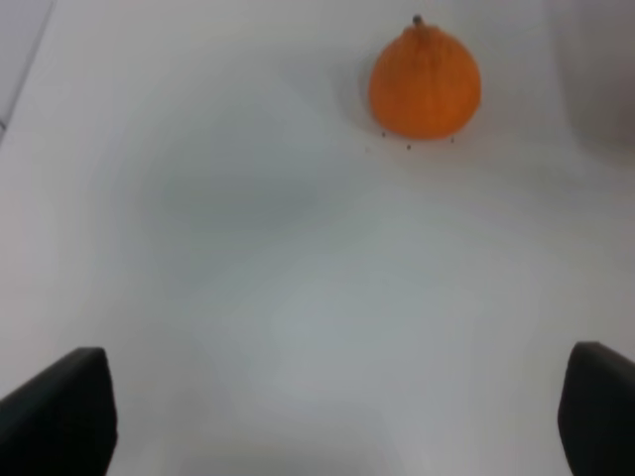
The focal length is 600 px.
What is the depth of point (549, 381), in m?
0.110
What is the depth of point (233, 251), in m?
0.436
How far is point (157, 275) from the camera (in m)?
0.434
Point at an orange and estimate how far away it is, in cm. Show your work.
Pixel: (426, 81)
Endpoints: (384, 128), (464, 46)
Size in the image = √((464 − 384)² + (128 − 46)²) = 115 px
Actual size ≈ 8.1 cm
Distance = focal length × actual size / size in the image = 600 × 8.1 / 115 = 42.3 cm
